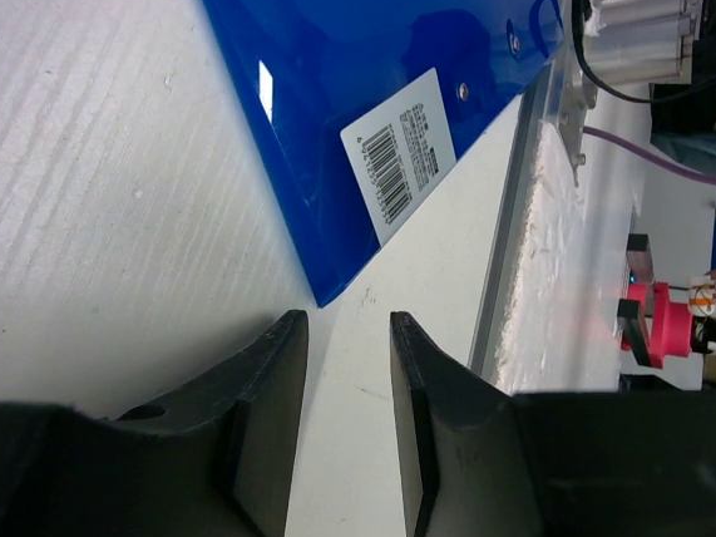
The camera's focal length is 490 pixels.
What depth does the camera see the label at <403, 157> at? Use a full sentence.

From where the picture was taken, the label at <403, 157> is about 181 millimetres away.

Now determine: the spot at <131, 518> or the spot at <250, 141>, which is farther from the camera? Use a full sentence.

When the spot at <131, 518> and the spot at <250, 141> are compared by camera distance, the farther is the spot at <250, 141>.

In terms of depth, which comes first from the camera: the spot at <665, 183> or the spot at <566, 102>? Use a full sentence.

Of the spot at <665, 183> and the spot at <566, 102>, the lower depth value goes to the spot at <566, 102>.

